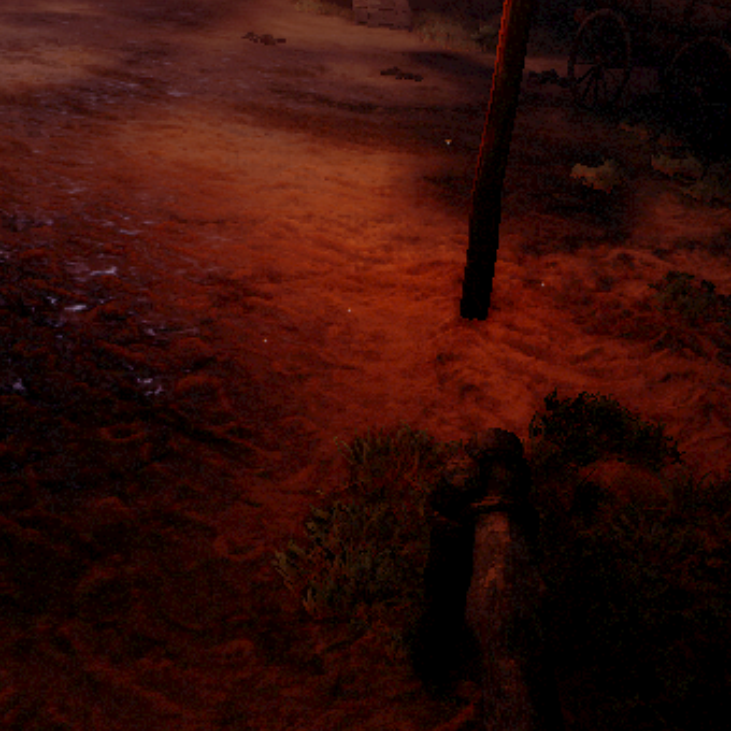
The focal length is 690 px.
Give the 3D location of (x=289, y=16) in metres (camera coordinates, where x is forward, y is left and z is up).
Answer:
(14.86, 1.37, 6.52)

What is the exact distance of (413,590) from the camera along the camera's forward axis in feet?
8.26

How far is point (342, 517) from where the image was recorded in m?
2.78

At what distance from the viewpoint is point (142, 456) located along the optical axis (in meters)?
3.26

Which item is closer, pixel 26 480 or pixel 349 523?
pixel 349 523

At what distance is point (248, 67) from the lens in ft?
35.0

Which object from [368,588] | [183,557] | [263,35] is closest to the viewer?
[368,588]

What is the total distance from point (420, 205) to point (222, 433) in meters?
3.66

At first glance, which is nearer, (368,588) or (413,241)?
(368,588)

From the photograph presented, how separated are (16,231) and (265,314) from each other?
2140 mm

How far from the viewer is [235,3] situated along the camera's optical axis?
15740mm

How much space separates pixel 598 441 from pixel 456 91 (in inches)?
322

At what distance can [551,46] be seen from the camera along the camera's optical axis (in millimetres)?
14130

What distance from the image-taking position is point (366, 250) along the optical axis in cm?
548

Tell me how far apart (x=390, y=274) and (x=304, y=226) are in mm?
983

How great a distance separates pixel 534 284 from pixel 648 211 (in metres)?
2.31

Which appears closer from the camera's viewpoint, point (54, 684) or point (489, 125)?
point (54, 684)

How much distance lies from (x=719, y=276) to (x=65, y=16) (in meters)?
11.6

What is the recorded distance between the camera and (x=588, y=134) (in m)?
9.00

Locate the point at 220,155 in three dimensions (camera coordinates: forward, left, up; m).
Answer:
(7.15, 1.34, 1.91)

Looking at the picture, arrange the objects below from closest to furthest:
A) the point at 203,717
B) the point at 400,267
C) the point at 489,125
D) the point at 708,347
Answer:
the point at 203,717, the point at 489,125, the point at 708,347, the point at 400,267

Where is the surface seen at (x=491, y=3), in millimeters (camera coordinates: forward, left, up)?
(16471, -2833, 7664)

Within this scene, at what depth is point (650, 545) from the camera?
2.78 meters
